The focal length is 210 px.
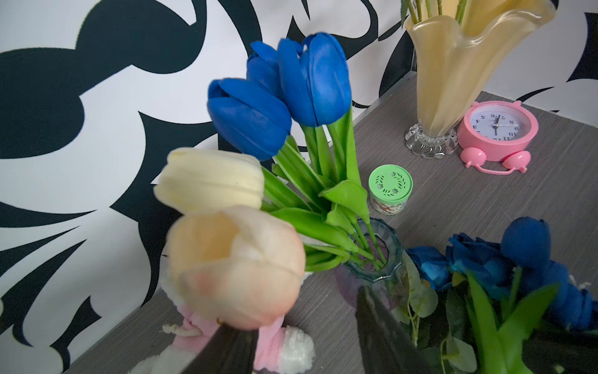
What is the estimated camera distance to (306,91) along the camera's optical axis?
10.8 centimetres

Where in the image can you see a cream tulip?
[210,181]

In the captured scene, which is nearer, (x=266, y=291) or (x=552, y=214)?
(x=266, y=291)

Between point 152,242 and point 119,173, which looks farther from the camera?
point 152,242

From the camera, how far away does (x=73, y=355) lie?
0.36 meters

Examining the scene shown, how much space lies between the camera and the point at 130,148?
0.27 metres

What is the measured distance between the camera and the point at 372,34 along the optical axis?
1.436ft

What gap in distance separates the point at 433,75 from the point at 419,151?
15.5 cm

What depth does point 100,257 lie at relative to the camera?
1.020 ft

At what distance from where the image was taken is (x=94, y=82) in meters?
0.22

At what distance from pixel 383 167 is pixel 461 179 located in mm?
144

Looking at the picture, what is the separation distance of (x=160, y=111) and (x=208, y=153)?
0.25 metres

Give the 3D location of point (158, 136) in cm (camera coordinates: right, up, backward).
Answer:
(-19.8, 5.6, -28.2)

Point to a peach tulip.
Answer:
(236, 269)

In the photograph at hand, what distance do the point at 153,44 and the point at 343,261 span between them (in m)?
0.30

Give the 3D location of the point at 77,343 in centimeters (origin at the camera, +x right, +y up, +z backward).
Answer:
(-38.4, -25.8, -35.2)

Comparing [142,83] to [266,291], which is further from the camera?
[142,83]

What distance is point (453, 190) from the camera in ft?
1.19

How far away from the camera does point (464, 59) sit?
248mm
